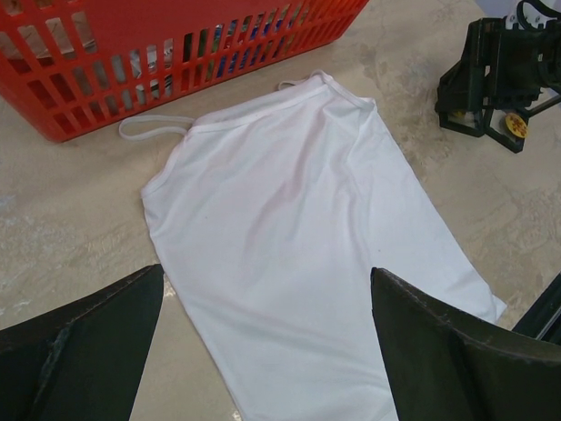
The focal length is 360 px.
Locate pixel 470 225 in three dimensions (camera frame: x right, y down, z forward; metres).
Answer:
(0.247, 0.020, 0.455)

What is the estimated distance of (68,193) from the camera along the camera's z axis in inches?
13.17

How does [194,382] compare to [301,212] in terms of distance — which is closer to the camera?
[194,382]

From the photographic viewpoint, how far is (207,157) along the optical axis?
0.378 m

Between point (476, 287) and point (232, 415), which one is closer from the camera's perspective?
point (232, 415)

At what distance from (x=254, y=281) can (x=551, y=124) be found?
55.4 cm

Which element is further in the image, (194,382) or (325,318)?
(325,318)

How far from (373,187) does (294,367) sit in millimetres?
223

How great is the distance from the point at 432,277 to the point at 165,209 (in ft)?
1.010

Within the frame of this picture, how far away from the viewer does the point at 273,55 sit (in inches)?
16.31

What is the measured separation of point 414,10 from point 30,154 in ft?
1.853

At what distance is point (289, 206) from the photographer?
0.388m

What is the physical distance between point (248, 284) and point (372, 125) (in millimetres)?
254

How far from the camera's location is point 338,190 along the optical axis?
1.349 ft

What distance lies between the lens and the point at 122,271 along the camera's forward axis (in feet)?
1.070

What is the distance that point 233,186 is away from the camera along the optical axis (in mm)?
379

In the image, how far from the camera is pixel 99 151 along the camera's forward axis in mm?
354

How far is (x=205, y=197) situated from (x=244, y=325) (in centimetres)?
13.4

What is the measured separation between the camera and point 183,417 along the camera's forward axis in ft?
0.992

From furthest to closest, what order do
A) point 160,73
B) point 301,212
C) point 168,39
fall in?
point 301,212, point 160,73, point 168,39

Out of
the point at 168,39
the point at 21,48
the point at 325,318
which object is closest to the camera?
the point at 21,48

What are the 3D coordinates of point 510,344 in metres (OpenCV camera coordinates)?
(0.047, 0.027, 0.070)

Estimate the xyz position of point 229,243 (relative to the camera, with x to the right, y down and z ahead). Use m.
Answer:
(-0.051, 0.033, 0.360)
